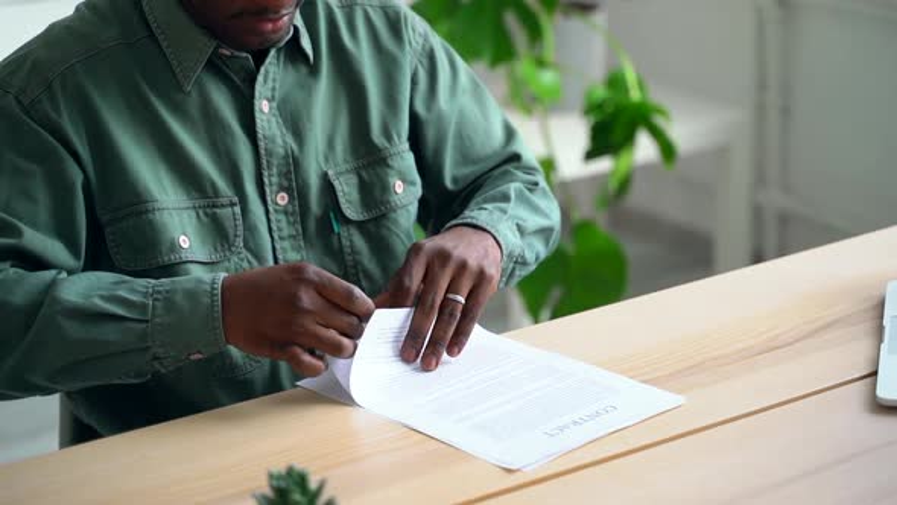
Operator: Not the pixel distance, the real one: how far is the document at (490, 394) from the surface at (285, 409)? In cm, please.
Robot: Around 18 centimetres
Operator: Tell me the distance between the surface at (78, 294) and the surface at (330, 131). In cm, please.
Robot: Around 37 centimetres
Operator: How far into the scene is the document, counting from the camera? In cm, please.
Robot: Around 190 centimetres
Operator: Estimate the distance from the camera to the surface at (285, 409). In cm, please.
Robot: Around 191 centimetres
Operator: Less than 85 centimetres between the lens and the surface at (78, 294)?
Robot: Nope
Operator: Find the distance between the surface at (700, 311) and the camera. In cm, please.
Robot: Around 207 centimetres
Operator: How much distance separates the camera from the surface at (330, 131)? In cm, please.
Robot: Around 218 centimetres
